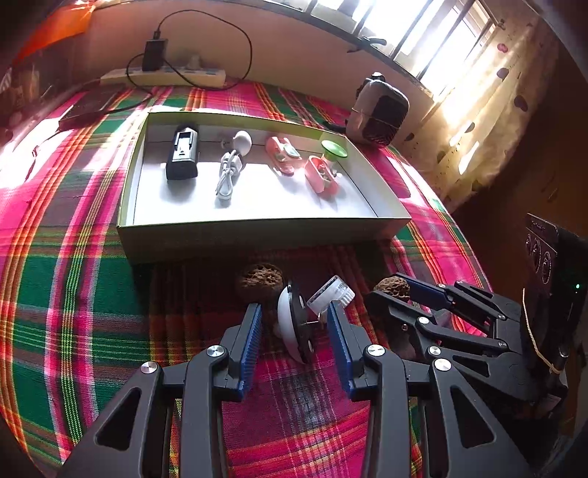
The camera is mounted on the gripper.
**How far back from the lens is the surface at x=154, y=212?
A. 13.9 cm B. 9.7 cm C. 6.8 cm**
A. 13.9 cm

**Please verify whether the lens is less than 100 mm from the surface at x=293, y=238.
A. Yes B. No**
B. No

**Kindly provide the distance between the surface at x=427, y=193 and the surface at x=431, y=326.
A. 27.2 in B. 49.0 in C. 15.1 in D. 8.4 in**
C. 15.1 in

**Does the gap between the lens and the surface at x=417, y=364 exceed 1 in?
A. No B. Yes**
B. Yes

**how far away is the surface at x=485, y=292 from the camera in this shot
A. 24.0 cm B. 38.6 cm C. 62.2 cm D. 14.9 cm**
D. 14.9 cm

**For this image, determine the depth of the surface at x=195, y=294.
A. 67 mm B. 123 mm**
B. 123 mm

